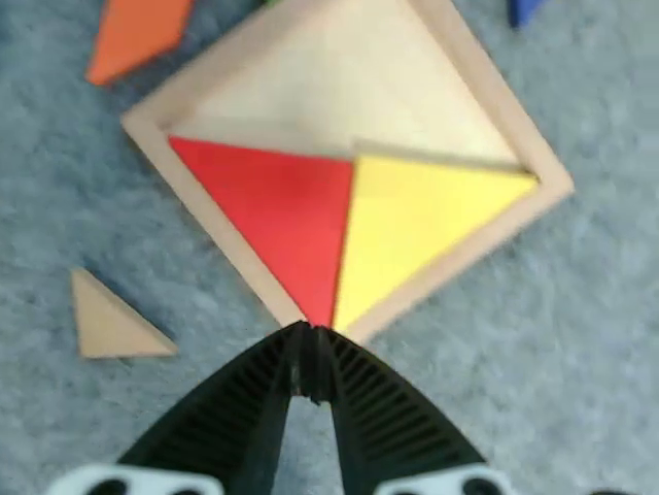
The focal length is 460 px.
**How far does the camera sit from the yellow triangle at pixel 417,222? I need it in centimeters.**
17.2 centimeters.

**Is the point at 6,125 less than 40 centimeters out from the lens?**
Yes.

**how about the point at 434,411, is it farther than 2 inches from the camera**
Yes.

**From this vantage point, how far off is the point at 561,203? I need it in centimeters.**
18.3 centimeters.

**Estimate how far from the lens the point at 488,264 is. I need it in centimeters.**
18.4 centimeters.

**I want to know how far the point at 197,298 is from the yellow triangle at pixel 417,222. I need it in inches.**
3.5 inches.

